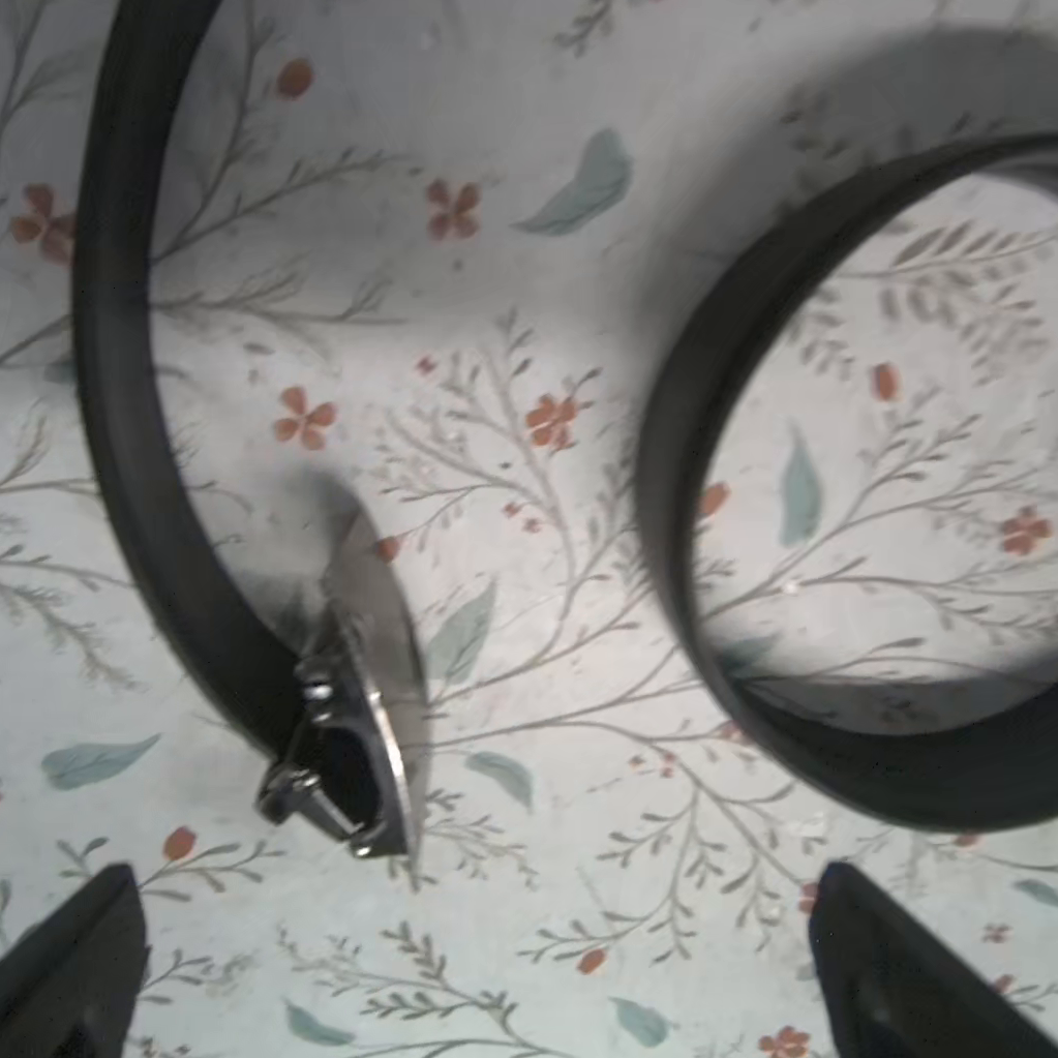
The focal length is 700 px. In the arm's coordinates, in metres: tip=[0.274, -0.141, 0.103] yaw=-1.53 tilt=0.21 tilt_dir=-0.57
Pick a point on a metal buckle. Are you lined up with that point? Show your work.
Metal buckle: pixel (354, 704)
Where the gripper would land: (433, 606)
Error right in the picture ≈ -0.018 m
Error up in the picture ≈ 0.001 m
Picture right, in the arm's axes = (cos(yaw), sin(yaw)) = (cos(-1.53), sin(-1.53)) = (0.041, -0.999)
Picture up, in the arm's axes = (-sin(yaw), cos(yaw)) = (0.999, 0.041)
Move = error right · picture right + error up · picture up = -0.018 · (0.041, -0.999) + 0.001 · (0.999, 0.041) = (0.000, 0.018) m
New position = tip + move = (0.274, -0.141) + (0.000, 0.018) = (0.274, -0.123) m
Distance to move = √(0.000² + 0.018²) = 0.018 m
Lined up (within 0.02 m)? 0.018 < 0.02, so yes
